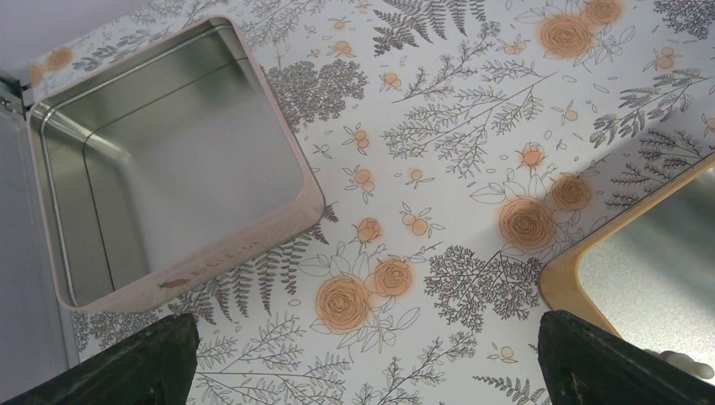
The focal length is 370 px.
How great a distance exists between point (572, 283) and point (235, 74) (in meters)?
0.317

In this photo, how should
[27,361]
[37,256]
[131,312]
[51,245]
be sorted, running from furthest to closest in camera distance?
[37,256]
[27,361]
[131,312]
[51,245]

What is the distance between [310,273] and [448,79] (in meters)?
0.198

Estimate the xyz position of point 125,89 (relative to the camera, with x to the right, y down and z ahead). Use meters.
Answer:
(-0.203, -0.098, 0.314)

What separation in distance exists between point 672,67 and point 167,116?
17.13 inches

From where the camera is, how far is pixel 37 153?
0.281 metres

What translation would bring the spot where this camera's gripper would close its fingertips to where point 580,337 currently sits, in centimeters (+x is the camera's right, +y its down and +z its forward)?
(4.5, -0.6, -1.9)

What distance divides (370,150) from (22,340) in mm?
329

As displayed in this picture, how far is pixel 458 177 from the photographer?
28.4cm

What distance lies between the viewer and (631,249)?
247mm

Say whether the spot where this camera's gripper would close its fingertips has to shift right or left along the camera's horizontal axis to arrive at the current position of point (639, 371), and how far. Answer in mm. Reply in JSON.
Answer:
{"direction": "right", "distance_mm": 46}

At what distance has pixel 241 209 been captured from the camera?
0.304 m

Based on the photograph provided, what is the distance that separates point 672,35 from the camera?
0.297 metres

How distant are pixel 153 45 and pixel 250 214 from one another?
0.159 meters

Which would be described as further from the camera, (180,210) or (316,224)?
(180,210)

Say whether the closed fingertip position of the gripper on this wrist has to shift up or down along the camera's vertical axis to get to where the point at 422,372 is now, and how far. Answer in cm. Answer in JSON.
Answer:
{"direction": "down", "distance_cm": 8.1}

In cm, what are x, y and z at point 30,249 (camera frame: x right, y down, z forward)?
(-31.1, 4.5, 34.2)

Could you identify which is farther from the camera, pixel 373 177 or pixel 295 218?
pixel 373 177

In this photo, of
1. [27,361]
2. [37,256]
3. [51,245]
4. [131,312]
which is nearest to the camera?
[51,245]

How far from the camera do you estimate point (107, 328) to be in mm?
282

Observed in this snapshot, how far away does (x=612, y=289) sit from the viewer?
0.792 ft

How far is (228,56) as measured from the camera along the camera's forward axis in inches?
12.93

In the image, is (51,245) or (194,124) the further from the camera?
(194,124)

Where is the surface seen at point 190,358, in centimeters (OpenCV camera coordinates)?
(-4.3, 4.0, 9.3)

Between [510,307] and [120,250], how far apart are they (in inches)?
12.19

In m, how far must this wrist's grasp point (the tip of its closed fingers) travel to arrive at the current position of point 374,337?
0.172

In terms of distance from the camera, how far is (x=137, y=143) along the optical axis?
344 millimetres
